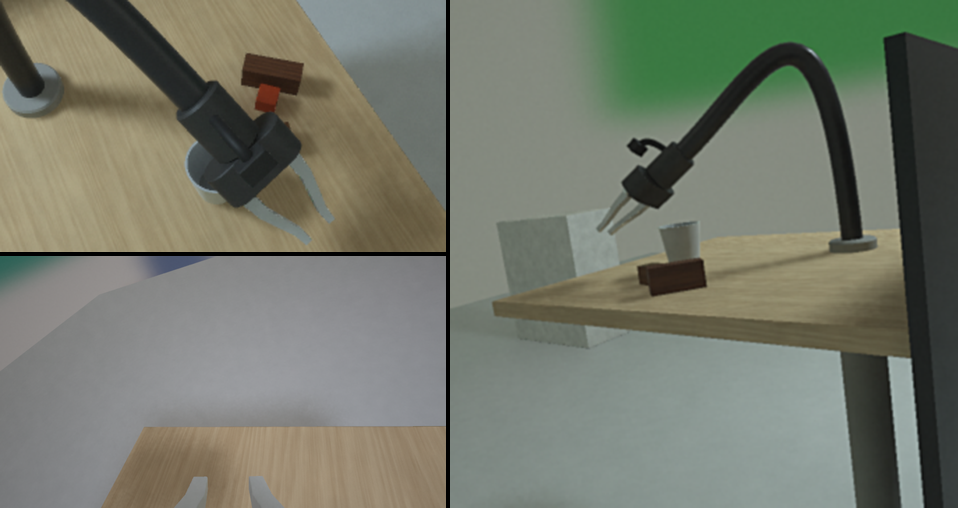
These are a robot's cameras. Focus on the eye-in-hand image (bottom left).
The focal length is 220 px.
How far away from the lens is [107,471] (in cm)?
131.2

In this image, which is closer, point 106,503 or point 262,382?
point 106,503

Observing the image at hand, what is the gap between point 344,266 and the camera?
7.072 ft

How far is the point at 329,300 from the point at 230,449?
1927 mm

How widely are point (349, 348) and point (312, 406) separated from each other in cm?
49.6

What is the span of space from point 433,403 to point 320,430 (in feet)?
3.538

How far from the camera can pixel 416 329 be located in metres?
1.297

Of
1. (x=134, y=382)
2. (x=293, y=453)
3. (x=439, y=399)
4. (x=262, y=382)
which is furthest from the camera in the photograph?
(x=134, y=382)

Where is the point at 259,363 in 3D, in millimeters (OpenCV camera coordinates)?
(252, -134, 1555)

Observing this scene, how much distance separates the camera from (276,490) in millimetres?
226

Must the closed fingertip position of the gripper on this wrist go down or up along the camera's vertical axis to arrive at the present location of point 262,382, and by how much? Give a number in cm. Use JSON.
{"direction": "up", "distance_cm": 6.7}

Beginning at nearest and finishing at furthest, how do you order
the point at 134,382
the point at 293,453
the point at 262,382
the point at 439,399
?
1. the point at 293,453
2. the point at 439,399
3. the point at 262,382
4. the point at 134,382

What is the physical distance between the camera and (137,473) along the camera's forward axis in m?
0.298

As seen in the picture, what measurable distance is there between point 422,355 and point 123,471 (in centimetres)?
147.0

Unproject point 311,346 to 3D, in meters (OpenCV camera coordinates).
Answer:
(0.590, -0.234, 1.491)

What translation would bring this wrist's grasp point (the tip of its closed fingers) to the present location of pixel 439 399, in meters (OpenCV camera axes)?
(0.942, 0.008, 0.821)

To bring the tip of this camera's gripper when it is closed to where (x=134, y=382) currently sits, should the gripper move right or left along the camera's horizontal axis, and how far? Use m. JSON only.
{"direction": "left", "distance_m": 0.774}

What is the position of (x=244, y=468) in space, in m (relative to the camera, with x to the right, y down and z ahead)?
(0.024, 0.098, 0.254)

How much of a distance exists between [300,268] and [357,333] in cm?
139.2

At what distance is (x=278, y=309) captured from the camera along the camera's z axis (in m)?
1.988

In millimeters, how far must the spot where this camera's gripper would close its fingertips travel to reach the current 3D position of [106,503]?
216

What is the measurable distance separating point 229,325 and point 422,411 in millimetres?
1522

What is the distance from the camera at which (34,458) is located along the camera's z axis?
163.8cm

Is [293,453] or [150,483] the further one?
[150,483]

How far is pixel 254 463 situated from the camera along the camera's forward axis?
25.4 centimetres

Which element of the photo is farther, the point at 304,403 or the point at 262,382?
the point at 262,382

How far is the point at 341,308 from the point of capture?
168.4 centimetres
